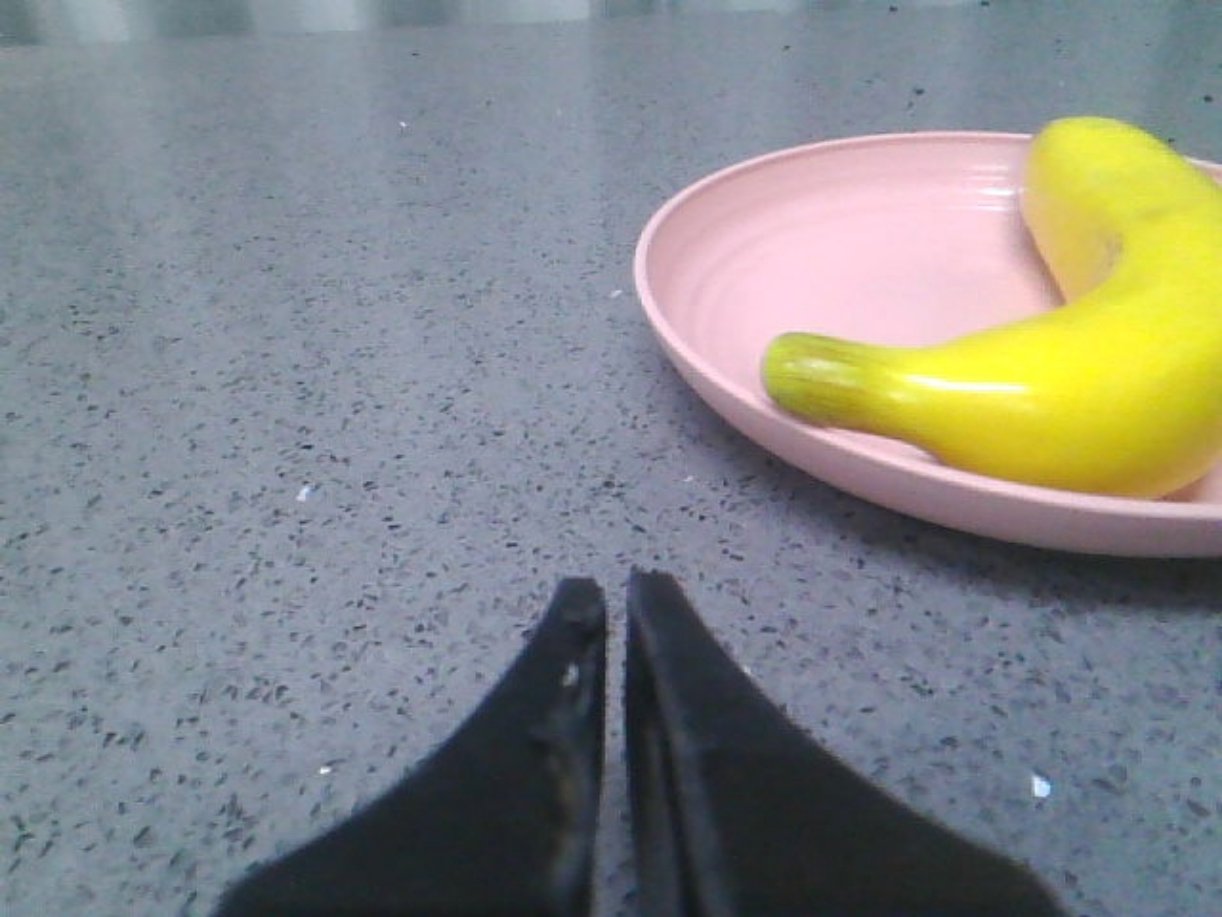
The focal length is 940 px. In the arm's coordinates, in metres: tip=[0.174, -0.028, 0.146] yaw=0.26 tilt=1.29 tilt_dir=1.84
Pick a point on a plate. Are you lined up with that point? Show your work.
Plate: pixel (821, 258)
Spot straight below the gripper: (598, 869)
Gap right in the picture: about 0.067 m
Gap up in the picture: about 0.195 m
Picture right, in the arm's axes = (cos(yaw), sin(yaw)) = (cos(0.26), sin(0.26)) = (0.966, 0.257)
Picture up, in the arm's axes = (-sin(yaw), cos(yaw)) = (-0.257, 0.966)
Move = gap right * picture right + gap up * picture up = 0.067 * (0.966, 0.257) + 0.195 * (-0.257, 0.966) = (0.015, 0.206) m
Goal = tip + move = (0.174, -0.028) + (0.015, 0.206) = (0.189, 0.178) m
Distance to move = sqrt(0.015^2 + 0.206^2) = 0.207 m
Lined up (within 0.02 m)? 0.207 >= 0.02, so no
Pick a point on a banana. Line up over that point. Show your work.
Banana: pixel (1070, 365)
Spot straight below the gripper: (598, 869)
Gap right in the picture: about 0.086 m
Gap up in the picture: about 0.074 m
Picture right, in the arm's axes = (cos(yaw), sin(yaw)) = (cos(0.26), sin(0.26)) = (0.966, 0.257)
Picture up, in the arm's axes = (-sin(yaw), cos(yaw)) = (-0.257, 0.966)
Move = gap right * picture right + gap up * picture up = 0.086 * (0.966, 0.257) + 0.074 * (-0.257, 0.966) = (0.064, 0.094) m
Goal = tip + move = (0.174, -0.028) + (0.064, 0.094) = (0.238, 0.066) m
Distance to move = sqrt(0.064^2 + 0.094^2) = 0.114 m
Lined up to begin with (within 0.02 m)? 0.114 >= 0.02, so no
